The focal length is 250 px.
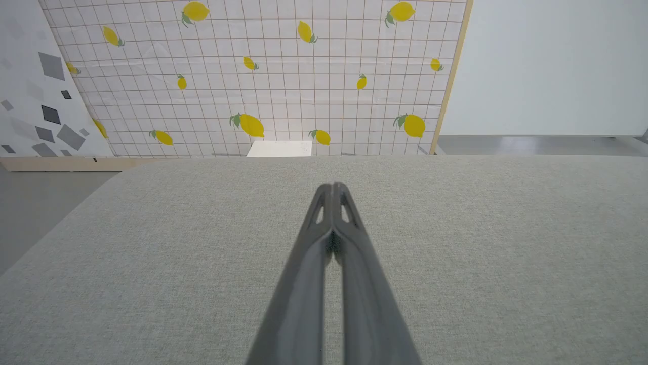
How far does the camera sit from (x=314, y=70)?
81.0cm

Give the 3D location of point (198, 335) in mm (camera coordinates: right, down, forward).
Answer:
(-99, 129, 193)

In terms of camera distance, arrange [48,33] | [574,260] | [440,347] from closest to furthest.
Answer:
[440,347] → [574,260] → [48,33]

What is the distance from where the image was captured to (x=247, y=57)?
0.786 metres

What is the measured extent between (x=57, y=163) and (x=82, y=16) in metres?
0.673

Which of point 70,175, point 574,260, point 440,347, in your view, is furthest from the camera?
point 70,175

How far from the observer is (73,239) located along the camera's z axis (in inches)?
11.04

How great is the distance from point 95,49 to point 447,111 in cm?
130.9

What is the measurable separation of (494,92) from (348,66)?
26.54 inches

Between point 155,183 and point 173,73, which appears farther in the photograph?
point 173,73

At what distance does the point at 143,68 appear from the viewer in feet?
2.623

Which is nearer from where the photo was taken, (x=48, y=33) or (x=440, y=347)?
(x=440, y=347)

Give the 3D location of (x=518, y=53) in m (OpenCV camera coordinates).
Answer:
(0.765, -0.466, 0.937)

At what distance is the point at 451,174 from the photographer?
367 millimetres

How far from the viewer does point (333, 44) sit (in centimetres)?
76.5

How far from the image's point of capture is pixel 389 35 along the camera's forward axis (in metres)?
0.751

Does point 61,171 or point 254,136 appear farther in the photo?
point 61,171

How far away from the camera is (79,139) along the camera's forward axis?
950 mm

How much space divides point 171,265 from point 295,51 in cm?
71.4

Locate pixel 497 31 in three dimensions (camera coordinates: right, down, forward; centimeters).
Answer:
(65.2, -52.6, 89.6)

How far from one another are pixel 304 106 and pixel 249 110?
19.5 cm

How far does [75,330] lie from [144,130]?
92.0cm

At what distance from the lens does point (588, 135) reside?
1131 mm
